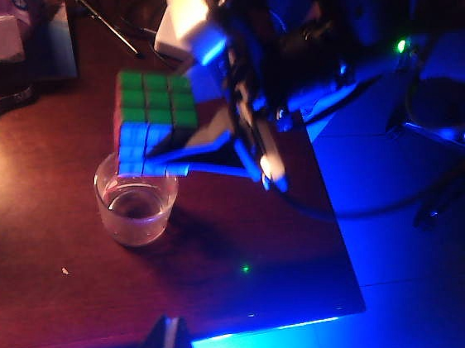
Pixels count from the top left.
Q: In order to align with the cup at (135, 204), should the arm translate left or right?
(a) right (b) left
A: b
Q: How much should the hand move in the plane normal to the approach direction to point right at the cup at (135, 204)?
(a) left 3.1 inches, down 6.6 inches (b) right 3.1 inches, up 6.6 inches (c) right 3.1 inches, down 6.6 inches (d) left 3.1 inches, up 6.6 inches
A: a
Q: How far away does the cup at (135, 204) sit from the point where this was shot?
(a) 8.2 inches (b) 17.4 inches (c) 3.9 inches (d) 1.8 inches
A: b
